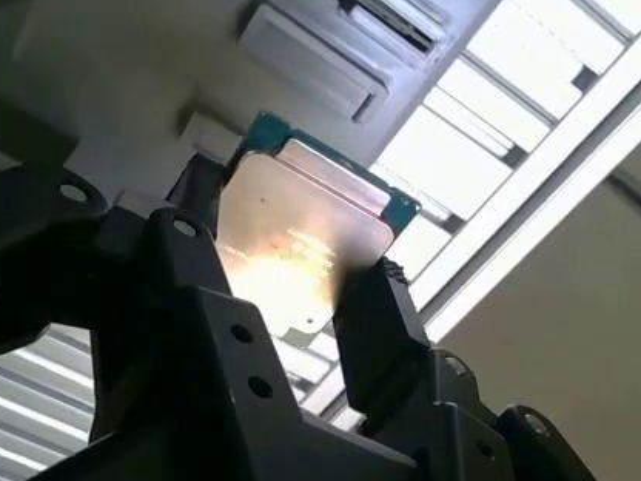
- the spot at (501, 392) observed depth: 1.445m
- farther item, the spot at (390, 380) vs the spot at (373, 443): the spot at (390, 380)
- range to the spot at (526, 102): 0.261m
- the spot at (452, 34) camera depth: 0.234m
- distance between the spot at (526, 102) and the spot at (276, 407): 0.220m
- the spot at (276, 407) vs the spot at (287, 63) nearer camera: the spot at (276, 407)
